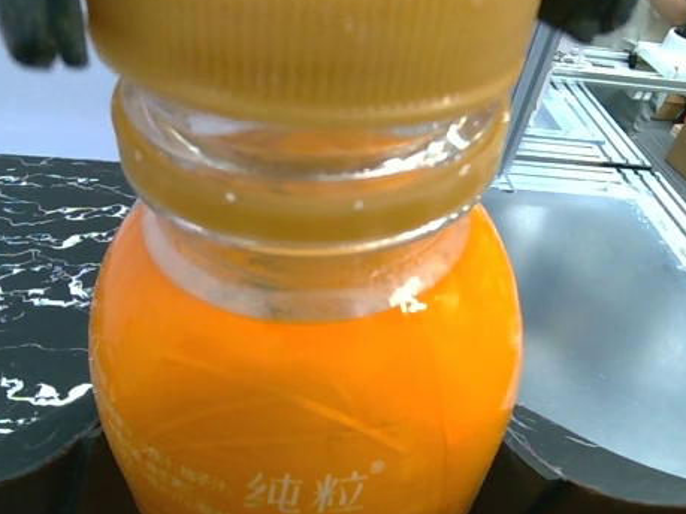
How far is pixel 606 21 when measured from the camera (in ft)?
0.179

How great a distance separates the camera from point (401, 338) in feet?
0.230

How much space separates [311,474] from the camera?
7.1 cm

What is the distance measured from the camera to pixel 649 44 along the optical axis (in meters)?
1.300

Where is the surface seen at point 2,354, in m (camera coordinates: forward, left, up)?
(0.529, 0.322, -0.092)

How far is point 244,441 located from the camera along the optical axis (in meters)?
0.070

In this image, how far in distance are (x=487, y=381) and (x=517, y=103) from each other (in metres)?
0.825

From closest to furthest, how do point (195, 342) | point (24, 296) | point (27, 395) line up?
point (195, 342), point (27, 395), point (24, 296)

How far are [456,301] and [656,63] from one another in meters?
1.408

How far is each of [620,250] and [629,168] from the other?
25.0 centimetres

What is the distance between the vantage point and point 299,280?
2.57 inches

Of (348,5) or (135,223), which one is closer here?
(348,5)

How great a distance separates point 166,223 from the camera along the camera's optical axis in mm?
68

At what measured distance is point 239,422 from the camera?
2.72 inches

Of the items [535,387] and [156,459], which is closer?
[156,459]

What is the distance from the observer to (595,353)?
63.9 centimetres

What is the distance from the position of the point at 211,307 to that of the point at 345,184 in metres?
0.023

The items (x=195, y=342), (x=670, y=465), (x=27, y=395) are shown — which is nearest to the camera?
(x=195, y=342)

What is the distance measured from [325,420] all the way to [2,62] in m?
0.860

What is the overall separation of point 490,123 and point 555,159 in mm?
973

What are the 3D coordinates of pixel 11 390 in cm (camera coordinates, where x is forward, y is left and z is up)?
(50.1, 29.8, -12.0)

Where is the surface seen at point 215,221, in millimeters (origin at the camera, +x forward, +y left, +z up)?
(60, 13, 4)

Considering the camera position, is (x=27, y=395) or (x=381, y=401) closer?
(x=381, y=401)
